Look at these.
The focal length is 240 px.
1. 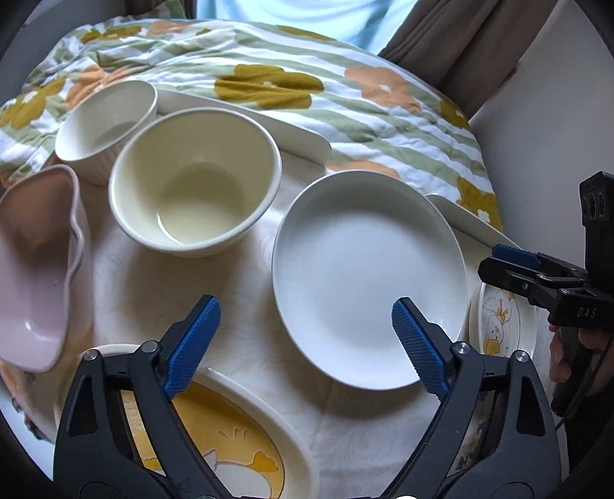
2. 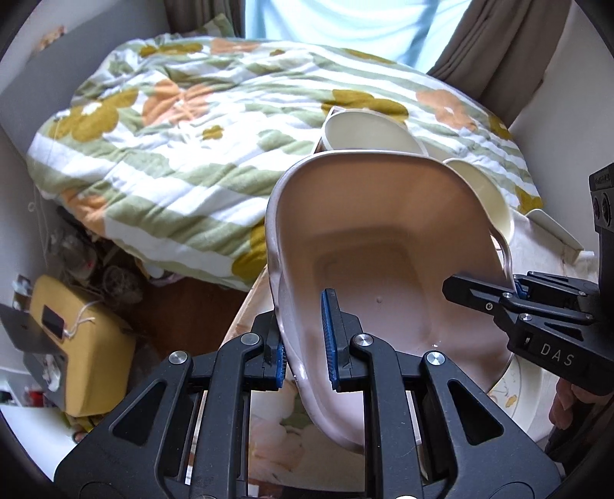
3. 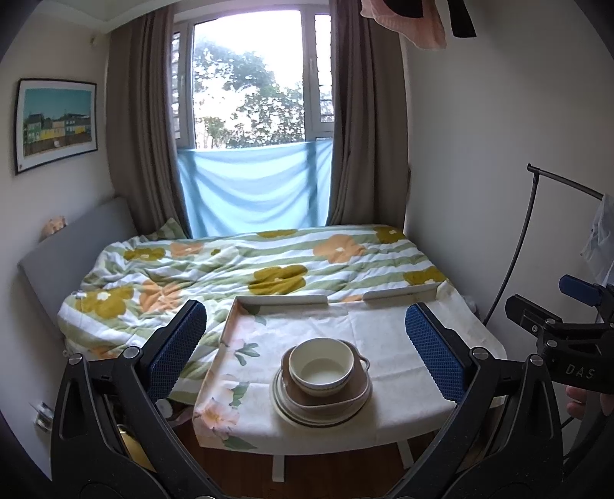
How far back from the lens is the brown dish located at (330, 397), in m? 0.329
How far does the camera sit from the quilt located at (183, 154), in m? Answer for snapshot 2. 0.489
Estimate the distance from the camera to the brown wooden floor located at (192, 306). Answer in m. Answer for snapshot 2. 0.818
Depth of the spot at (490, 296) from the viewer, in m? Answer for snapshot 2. 0.108
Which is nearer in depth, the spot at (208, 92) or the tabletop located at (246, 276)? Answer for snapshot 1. tabletop located at (246, 276)
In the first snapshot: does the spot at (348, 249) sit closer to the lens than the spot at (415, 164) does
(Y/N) Y
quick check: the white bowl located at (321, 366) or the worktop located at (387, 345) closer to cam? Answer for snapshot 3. white bowl
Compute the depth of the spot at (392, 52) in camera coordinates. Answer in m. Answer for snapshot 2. 0.968
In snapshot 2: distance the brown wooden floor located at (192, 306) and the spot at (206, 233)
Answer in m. 0.547
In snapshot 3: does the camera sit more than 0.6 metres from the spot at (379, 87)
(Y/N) Y
